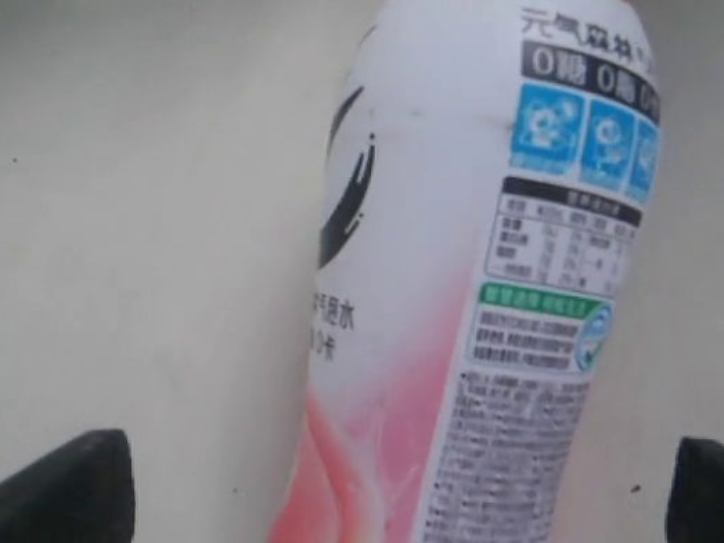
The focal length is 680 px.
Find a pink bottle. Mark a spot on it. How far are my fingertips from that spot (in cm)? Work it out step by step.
Where the fingertips would meet: at (412, 483), depth ~ 12.0 cm
Pink bottle: at (435, 346), depth ~ 11.9 cm
Forward = object depth - fingertip depth = 11.9 - 12.0 = -0.1 cm
Right of the fingertips ~ 0.4 cm
Down from the fingertips ~ -2.4 cm
Straight-line distance = sqrt(forward**2 + right**2 + down**2) = sqrt((-0.1)**2 + 0.4**2 + (-2.4)**2) = 2.4 cm
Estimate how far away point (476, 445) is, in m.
0.12
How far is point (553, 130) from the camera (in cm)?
11.4
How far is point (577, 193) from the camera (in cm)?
11.7
